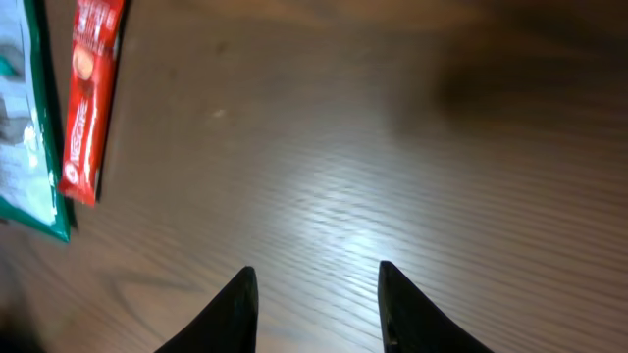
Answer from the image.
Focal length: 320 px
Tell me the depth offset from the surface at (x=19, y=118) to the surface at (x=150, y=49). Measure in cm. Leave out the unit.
-3.6

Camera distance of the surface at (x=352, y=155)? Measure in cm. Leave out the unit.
15.8

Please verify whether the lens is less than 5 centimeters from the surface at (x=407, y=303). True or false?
false

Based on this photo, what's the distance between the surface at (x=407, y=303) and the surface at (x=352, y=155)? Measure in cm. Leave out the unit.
9.7

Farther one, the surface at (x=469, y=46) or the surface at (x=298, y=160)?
surface at (x=298, y=160)

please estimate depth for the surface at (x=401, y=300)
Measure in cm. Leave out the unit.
6.9

